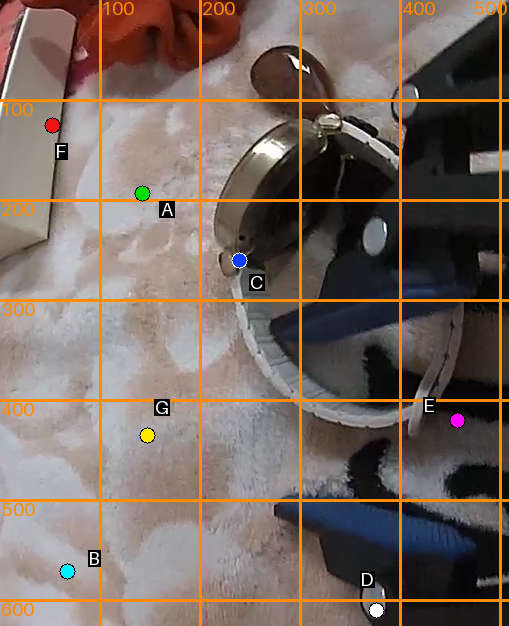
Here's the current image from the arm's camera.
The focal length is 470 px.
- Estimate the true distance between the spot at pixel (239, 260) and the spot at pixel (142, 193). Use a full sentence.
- A string stretched from the spot at pixel (239, 260) to the spot at pixel (142, 193) would measure 6.8 cm.
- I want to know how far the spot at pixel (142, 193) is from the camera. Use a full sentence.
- From where the picture was taken, the spot at pixel (142, 193) is about 16.7 cm away.
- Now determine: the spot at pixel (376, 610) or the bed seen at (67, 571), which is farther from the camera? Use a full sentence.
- Of the spot at pixel (376, 610) and the bed seen at (67, 571), the more distant from the viewpoint is the bed seen at (67, 571).
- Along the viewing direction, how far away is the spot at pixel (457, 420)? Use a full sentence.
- From the viewpoint of this photo, the spot at pixel (457, 420) is 10.4 cm away.
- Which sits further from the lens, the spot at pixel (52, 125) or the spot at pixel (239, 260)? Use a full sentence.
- Given the spot at pixel (239, 260) and the spot at pixel (52, 125), the farther one from the lens is the spot at pixel (52, 125).
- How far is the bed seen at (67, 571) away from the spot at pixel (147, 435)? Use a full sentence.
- The estimated distance from the spot at pixel (147, 435) to the bed seen at (67, 571) is 6.8 cm.
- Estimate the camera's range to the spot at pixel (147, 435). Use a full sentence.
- The spot at pixel (147, 435) lies at roughly 14.3 cm from the camera.
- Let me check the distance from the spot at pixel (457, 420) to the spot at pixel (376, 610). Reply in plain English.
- Straight-line distance, the spot at pixel (457, 420) to the spot at pixel (376, 610): 5.3 cm.
